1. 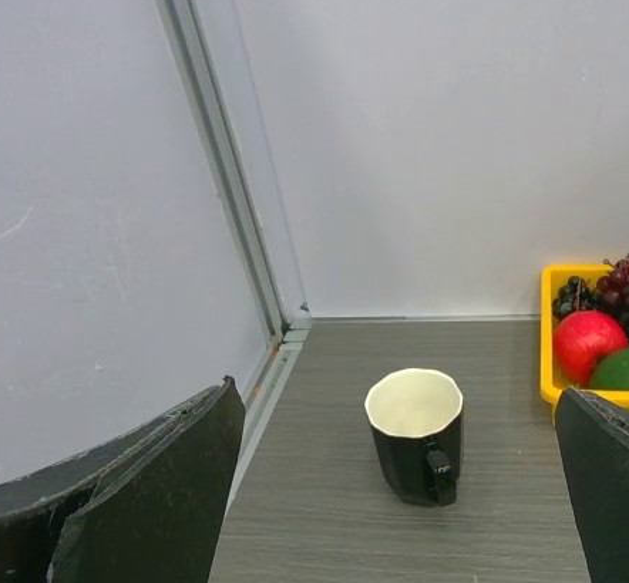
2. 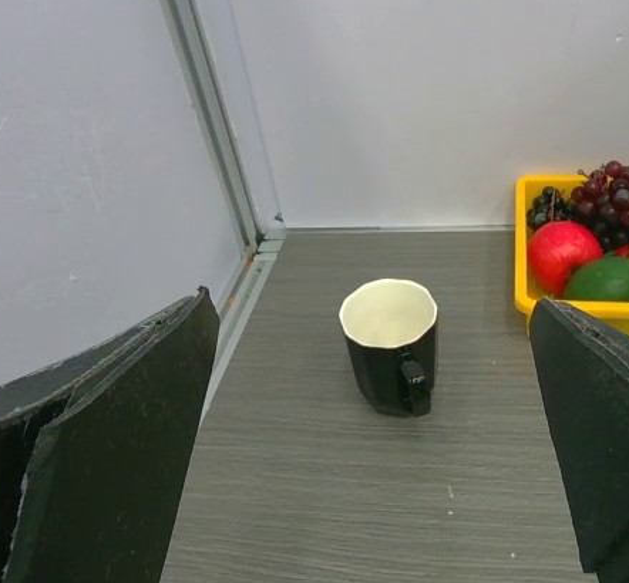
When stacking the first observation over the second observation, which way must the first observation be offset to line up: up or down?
up
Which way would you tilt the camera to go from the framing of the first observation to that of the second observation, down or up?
down
